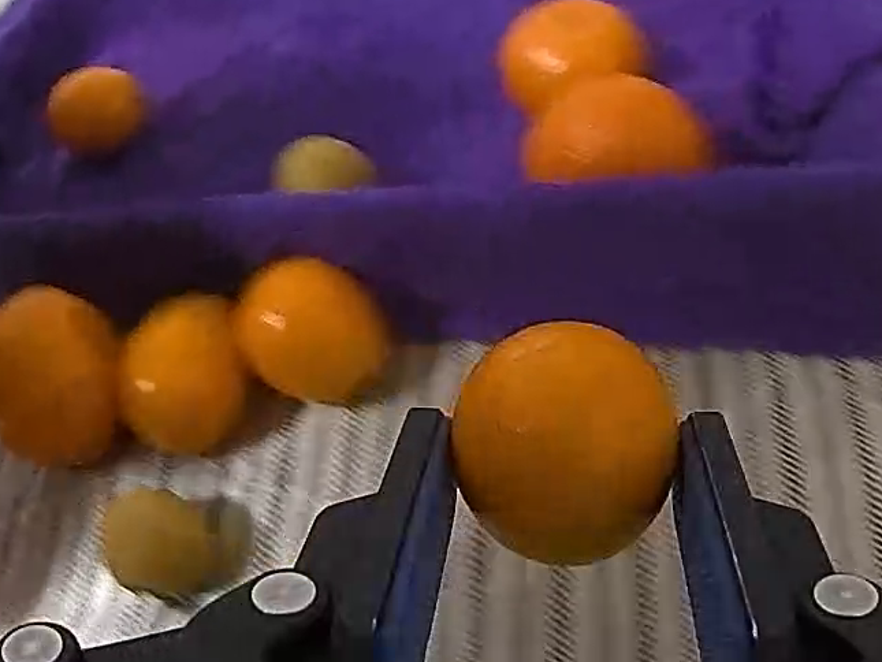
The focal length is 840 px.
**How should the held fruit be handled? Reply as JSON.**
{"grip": "gentle but firm, on both sides", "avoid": "squeezing hard enough to bruise it", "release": "lower it before opening the jaws"}

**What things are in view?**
Several orange fruits, two small yellowish fruits, purple cloth, a striped pale surface and a black and blue gripper.

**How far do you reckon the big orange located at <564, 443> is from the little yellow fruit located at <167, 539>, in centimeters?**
Somewhere around 10.5 cm.

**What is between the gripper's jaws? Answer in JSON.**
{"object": "round orange fruit", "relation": "between", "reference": "gripper jaws"}

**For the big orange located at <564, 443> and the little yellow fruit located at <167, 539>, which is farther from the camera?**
The little yellow fruit.

